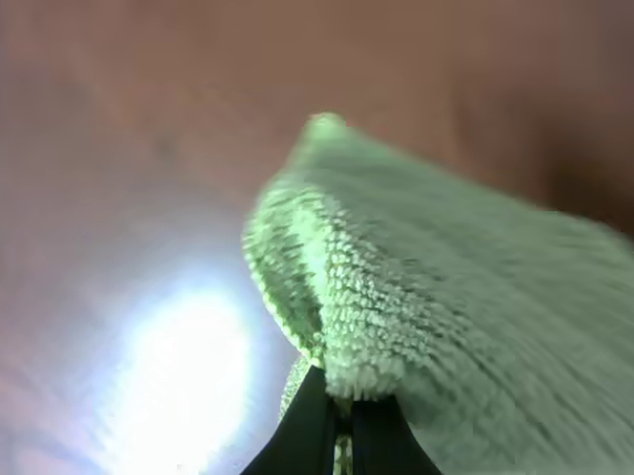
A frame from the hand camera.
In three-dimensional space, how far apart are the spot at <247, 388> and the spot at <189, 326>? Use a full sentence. A straight line from the spot at <247, 388> to the spot at <189, 326> would be 5.3 centimetres long.
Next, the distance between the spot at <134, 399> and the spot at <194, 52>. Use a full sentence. The spot at <134, 399> and the spot at <194, 52> are 22.3 centimetres apart.
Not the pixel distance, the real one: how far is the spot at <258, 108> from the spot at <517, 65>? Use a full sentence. The real-world distance between the spot at <258, 108> and the spot at <517, 65> is approximately 15.3 centimetres.
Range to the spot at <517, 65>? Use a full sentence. The photo places the spot at <517, 65> at a depth of 23.3 centimetres.
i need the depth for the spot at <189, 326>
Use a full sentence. In camera coordinates, the spot at <189, 326> has a depth of 27.1 centimetres.
